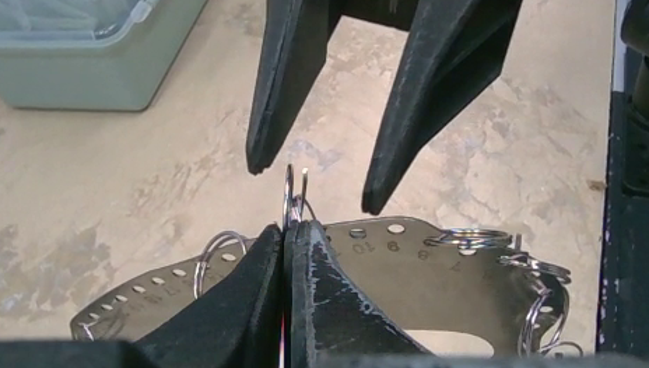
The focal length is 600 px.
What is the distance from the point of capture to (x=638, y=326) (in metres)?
0.43

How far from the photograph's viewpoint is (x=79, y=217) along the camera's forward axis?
576 millimetres

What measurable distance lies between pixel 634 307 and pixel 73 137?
1.833ft

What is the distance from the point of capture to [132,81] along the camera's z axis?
0.62 meters

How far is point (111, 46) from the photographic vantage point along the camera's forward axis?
22.45 inches

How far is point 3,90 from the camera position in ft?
2.18

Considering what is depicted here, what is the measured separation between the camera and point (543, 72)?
0.62m

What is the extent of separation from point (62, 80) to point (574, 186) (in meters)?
0.52

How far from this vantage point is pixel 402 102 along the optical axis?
0.503 ft

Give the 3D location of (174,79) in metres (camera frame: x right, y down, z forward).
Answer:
(-0.175, -0.123, 0.694)

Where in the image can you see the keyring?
[476,235]

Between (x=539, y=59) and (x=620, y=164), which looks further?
(x=539, y=59)

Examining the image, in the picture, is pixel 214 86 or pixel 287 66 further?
pixel 214 86

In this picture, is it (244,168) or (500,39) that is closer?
(500,39)

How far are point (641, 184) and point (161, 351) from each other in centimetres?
51.5

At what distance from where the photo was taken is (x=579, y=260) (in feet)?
1.56

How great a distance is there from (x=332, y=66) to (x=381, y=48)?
0.06 metres

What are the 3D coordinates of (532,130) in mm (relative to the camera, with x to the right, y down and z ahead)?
(198, -51, 568)
